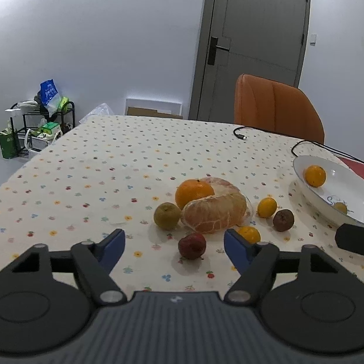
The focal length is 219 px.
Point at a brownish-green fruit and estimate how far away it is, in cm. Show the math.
Pixel: (167, 216)
Endpoints: (160, 229), (173, 203)
Span in the image = √((173 − 160)² + (229 − 203)²) = 29 px
Physical span ≈ 2.8 cm
Depth = focal length × physical span ÷ span in the image = 219 × 2.8 ÷ 29 = 21.1 cm
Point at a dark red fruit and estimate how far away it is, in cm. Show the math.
Pixel: (192, 245)
Endpoints: (179, 253), (205, 240)
Span in the image = √((205 − 179)² + (253 − 240)²) = 29 px
Physical span ≈ 2.5 cm
Depth = focal length × physical span ÷ span in the image = 219 × 2.5 ÷ 29 = 18.9 cm
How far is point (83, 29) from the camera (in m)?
1.35
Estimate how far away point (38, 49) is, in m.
1.40
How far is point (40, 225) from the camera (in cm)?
19.5
